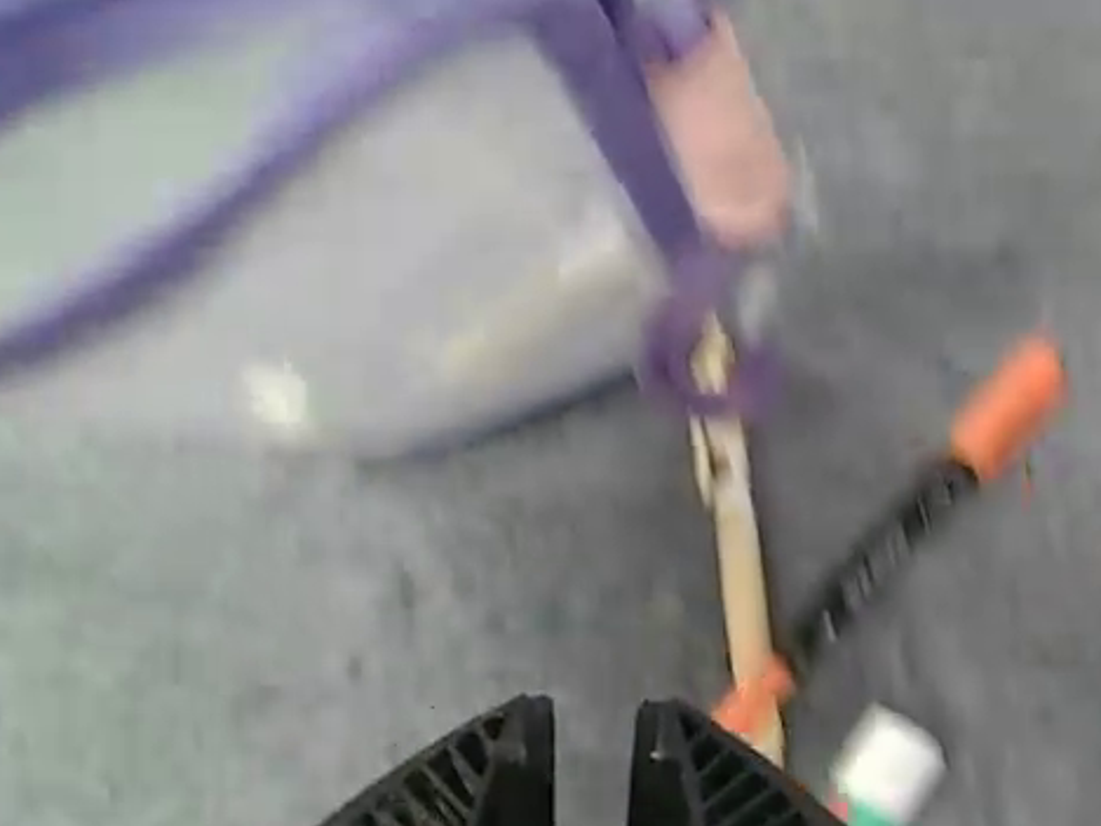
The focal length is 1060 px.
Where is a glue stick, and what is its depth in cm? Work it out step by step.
Pixel: (890, 763)
Endpoints: (840, 754), (922, 804)
Size in pixels = √((922 − 840)² + (804 − 754)²) = 96 px
True size ≈ 2.3 cm
Depth = focal length × true size / size in pixels = 1060 × 2.3 / 96 = 25.4 cm
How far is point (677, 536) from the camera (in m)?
0.312
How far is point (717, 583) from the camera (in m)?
0.303
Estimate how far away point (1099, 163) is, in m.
0.321
